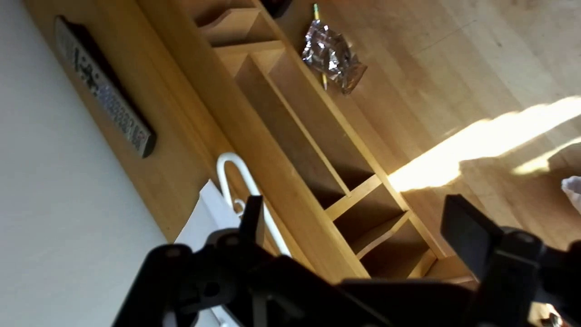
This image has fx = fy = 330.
Measured from the camera, point [153, 195] is 465 millimeters away.
The vector from point [489, 139] to point [465, 272] has a length of 241 millimeters.
From the lens, point [298, 73] is about 554 millimeters away.
